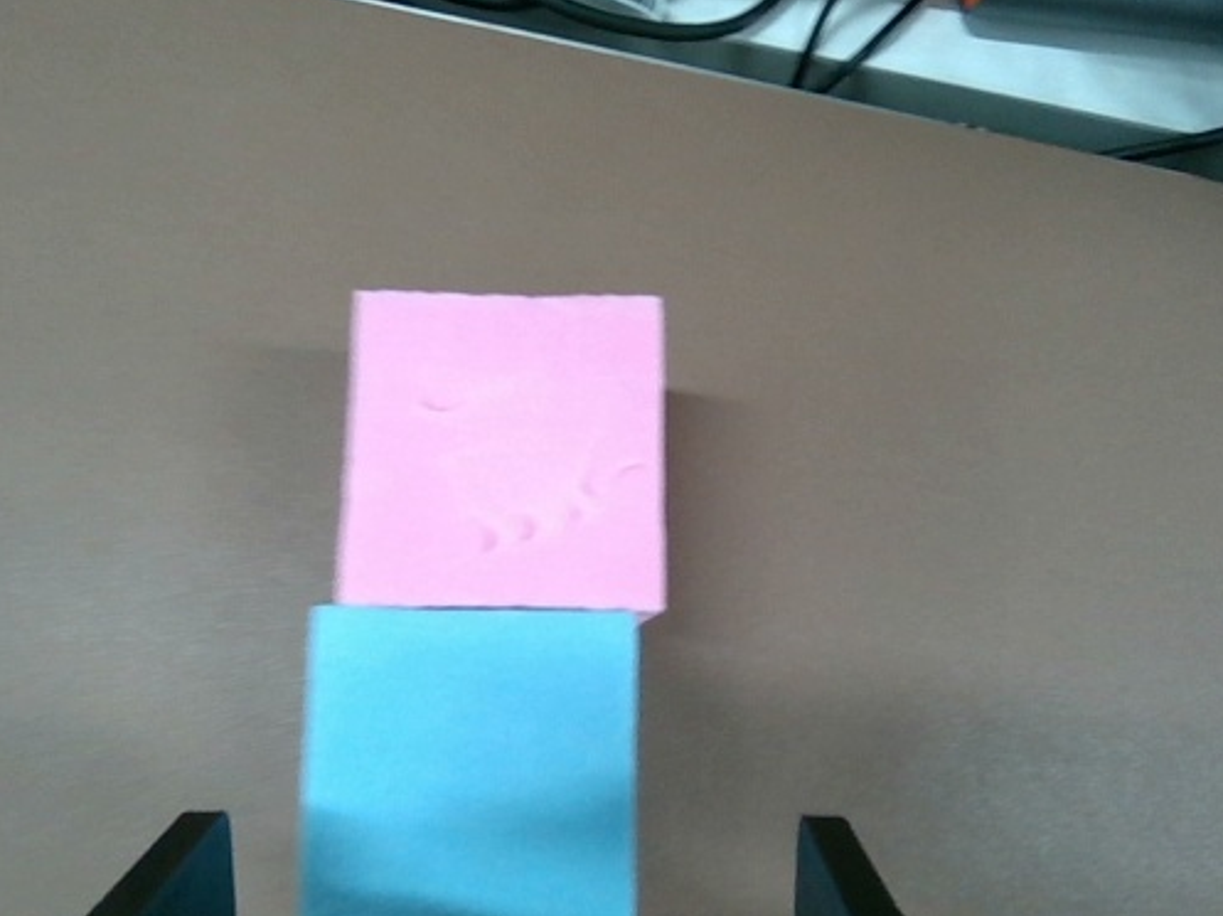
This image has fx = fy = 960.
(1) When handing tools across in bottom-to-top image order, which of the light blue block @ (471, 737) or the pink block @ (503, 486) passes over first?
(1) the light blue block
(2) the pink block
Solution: 1
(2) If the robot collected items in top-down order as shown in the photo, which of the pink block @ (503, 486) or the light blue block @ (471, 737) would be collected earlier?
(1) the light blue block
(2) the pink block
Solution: 2
